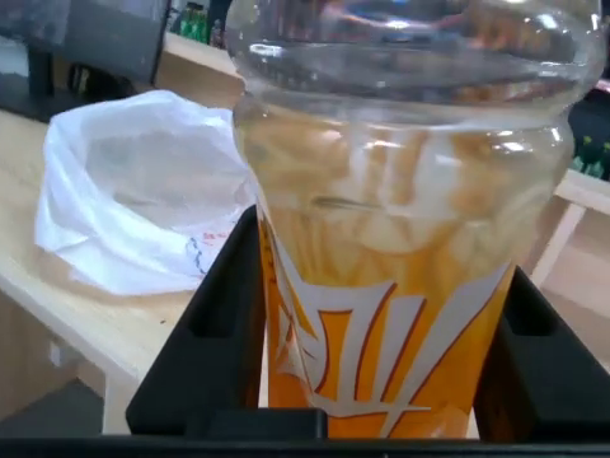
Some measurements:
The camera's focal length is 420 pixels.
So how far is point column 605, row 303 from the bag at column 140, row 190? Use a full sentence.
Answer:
Taking depth into account, point column 605, row 303 and the bag at column 140, row 190 are 66.7 centimeters apart.
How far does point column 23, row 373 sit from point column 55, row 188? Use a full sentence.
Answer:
A straight line from point column 55, row 188 to point column 23, row 373 would be 102.3 centimeters long.
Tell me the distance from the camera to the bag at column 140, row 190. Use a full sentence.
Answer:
By my estimate, the bag at column 140, row 190 is 55.3 centimeters from the camera.
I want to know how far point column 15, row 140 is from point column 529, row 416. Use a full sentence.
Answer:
distance from point column 15, row 140 to point column 529, row 416 is roughly 76.4 centimeters
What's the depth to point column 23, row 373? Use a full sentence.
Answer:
The distance between the lens and point column 23, row 373 is 118.3 centimeters.
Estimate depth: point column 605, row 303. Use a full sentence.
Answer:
The distance from the camera to point column 605, row 303 comes out to 57.9 centimeters.
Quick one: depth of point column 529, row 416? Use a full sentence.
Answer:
By my estimate, point column 529, row 416 is 6.4 centimeters from the camera.
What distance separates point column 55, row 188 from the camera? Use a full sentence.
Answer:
Point column 55, row 188 appears at a camera distance of 42.2 centimeters.
